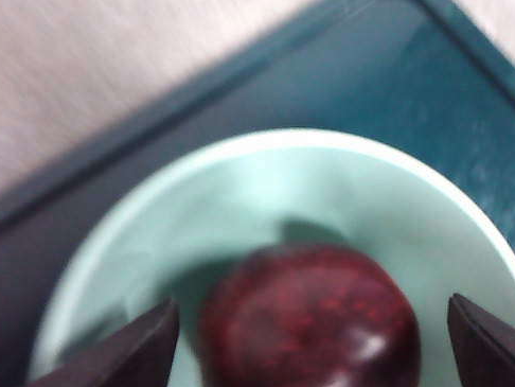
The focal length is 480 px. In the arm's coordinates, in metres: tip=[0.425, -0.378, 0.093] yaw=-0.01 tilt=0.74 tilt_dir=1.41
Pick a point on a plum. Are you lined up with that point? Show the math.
Plum: pixel (311, 348)
Where the gripper would land if lowered straight down: (319, 310)
Gap right in the picture ≈ -0.003 m
Gap up in the picture ≈ -0.010 m
Picture right, in the arm's axes = (cos(yaw), sin(yaw)) = (cos(-0.01), sin(-0.01)) = (1.000, -0.010)
Picture up, in the arm's axes = (-sin(yaw), cos(yaw)) = (0.010, 1.000)
Move = gap right * picture right + gap up * picture up = -0.003 * (1.000, -0.010) + (-0.010) * (0.010, 1.000) = (-0.003, -0.010) m
New position = tip + move = (0.425, -0.378) + (-0.003, -0.010) = (0.422, -0.388) m
Distance to move = sqrt((-0.003)^2 + (-0.010)^2) = 0.010 m
Lined up (within 0.02 m)? 0.010 < 0.02, so yes
